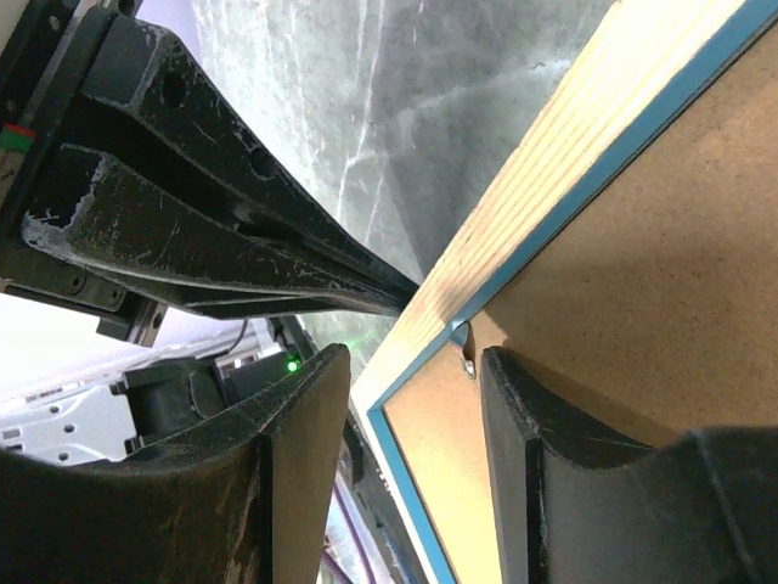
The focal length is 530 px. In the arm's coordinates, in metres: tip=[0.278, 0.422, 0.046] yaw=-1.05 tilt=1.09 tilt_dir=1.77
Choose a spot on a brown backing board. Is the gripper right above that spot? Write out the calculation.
Brown backing board: at (728, 298)
Going straight down, the gripper lands at: (465, 338)
Error right in the picture: about 0.066 m
Error up in the picture: about 0.051 m
Picture right, in the arm's axes = (cos(yaw), sin(yaw)) = (cos(-1.05), sin(-1.05)) = (0.498, -0.867)
Picture up, in the arm's axes = (-sin(yaw), cos(yaw)) = (0.867, 0.498)
Move = error right * picture right + error up * picture up = 0.066 * (0.498, -0.867) + 0.051 * (0.867, 0.498) = (0.077, -0.032) m
Target = tip + move = (0.278, 0.422) + (0.077, -0.032) = (0.355, 0.390) m
Length of the move = sqrt(0.077^2 + (-0.032)^2) = 0.083 m
Lined up (within 0.02 m)? 0.083 >= 0.02, so no
